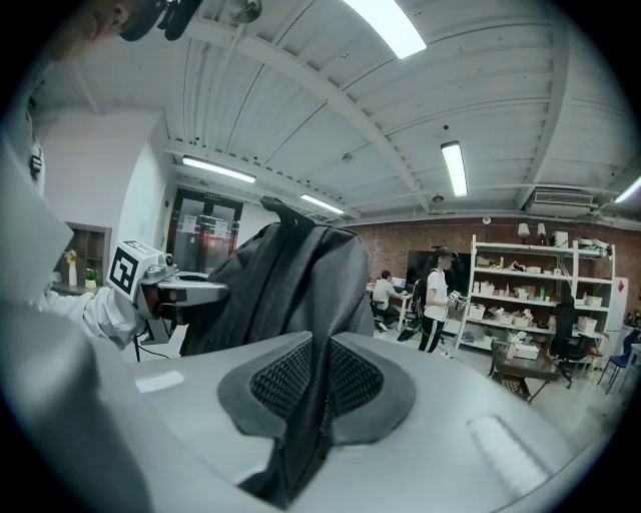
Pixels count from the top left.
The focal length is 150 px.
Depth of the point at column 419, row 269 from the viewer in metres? The point at column 419, row 269 sits about 2.76 meters away.
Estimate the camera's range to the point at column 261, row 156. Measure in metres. It's 2.15 meters away.
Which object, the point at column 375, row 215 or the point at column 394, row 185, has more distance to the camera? The point at column 375, row 215 is more distant.
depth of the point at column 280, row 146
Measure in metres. I'd say 1.90 meters.
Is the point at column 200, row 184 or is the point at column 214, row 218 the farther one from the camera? Farther: the point at column 214, row 218
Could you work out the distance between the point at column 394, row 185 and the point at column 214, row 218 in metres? About 4.39 meters.
